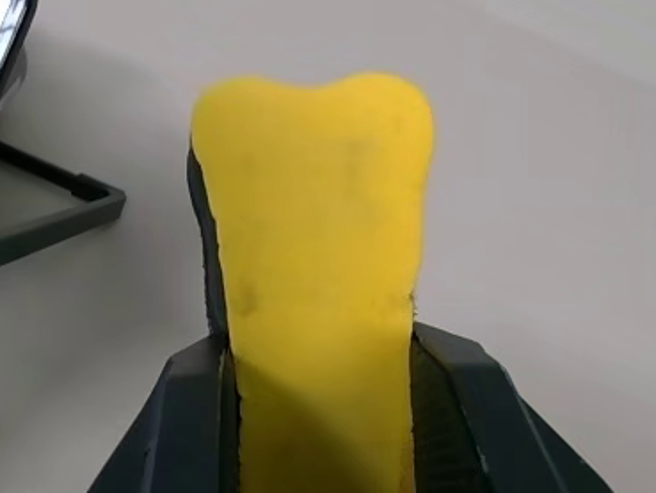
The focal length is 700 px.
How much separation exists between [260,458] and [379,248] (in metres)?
0.031

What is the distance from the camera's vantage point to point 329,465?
8.8cm

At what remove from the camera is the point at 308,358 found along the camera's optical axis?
0.293 feet

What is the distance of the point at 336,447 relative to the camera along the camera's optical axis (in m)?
0.089

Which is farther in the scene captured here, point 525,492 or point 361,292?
point 361,292

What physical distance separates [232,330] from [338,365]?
0.047ft

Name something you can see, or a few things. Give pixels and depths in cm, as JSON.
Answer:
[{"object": "eraser", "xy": [315, 310], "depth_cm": 9.0}]

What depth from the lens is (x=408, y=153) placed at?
9.7 centimetres

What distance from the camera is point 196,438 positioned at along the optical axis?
69mm

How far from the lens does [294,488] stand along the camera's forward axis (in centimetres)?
8.8

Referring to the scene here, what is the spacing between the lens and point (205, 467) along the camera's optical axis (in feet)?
0.213

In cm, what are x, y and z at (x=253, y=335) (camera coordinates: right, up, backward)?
(-1.0, -1.1, -8.9)

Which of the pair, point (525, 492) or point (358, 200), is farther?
point (358, 200)

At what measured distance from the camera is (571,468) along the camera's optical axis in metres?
0.069

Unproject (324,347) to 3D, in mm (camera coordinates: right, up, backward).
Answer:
(-1, -13, -90)
